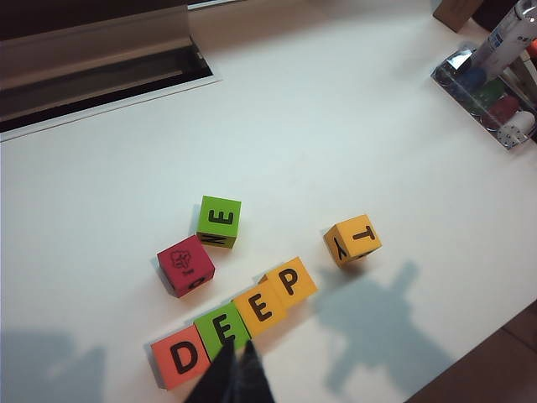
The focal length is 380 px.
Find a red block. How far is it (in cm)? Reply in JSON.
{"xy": [185, 262], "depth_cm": 45.5}
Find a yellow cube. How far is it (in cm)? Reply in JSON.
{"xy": [351, 239], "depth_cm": 51.5}
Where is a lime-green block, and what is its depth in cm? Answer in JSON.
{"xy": [221, 325], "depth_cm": 43.5}
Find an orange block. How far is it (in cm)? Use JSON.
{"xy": [179, 354], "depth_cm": 41.4}
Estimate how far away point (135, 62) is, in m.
0.618
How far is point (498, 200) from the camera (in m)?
0.662
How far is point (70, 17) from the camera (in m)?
0.556
